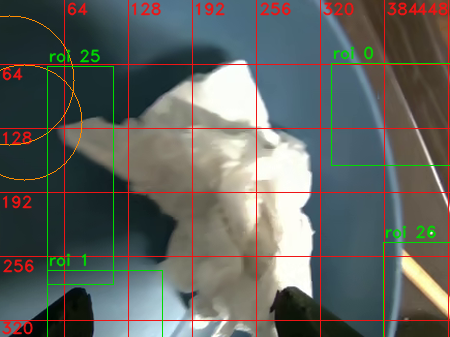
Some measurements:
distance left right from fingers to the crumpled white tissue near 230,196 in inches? Just about 0.6 in right.
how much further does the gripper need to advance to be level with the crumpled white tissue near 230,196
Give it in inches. Approx. 0.6 in.
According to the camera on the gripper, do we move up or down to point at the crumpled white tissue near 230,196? Should be up.
